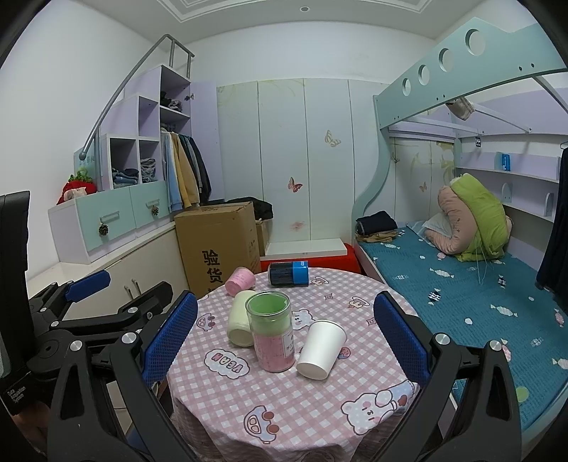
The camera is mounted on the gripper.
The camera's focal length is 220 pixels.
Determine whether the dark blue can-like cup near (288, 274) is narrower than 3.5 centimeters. No
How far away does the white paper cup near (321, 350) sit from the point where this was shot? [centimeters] 30.3 centimeters
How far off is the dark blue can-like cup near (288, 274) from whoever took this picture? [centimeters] 59.5 centimeters
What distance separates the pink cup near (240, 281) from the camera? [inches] 22.4 inches
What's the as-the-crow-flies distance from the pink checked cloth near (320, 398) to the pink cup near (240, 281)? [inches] 14.7 inches
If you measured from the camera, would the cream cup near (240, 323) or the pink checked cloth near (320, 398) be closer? The pink checked cloth
